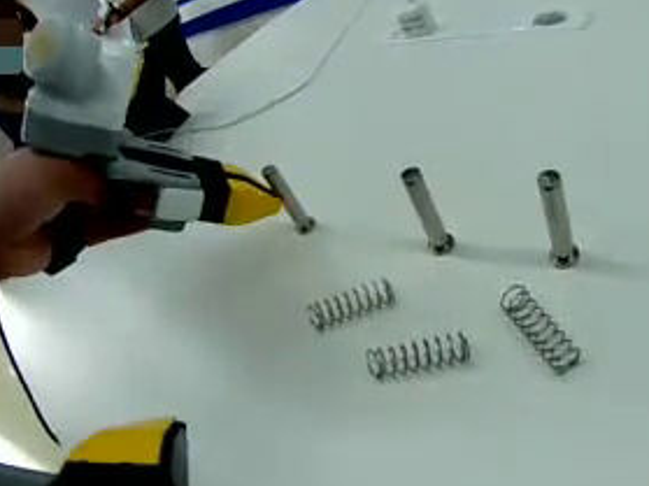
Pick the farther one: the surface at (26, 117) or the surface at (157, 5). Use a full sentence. Of the pair the surface at (26, 117) and the surface at (157, 5), the one farther out is the surface at (157, 5).
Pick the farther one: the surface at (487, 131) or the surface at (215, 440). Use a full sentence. Of the pair the surface at (487, 131) and the surface at (215, 440), the one farther out is the surface at (487, 131).
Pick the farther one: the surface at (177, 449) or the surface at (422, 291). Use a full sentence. Of the pair the surface at (177, 449) and the surface at (422, 291), the one farther out is the surface at (422, 291).
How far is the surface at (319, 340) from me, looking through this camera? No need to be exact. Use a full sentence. The surface at (319, 340) appears at a camera distance of 29 centimeters.
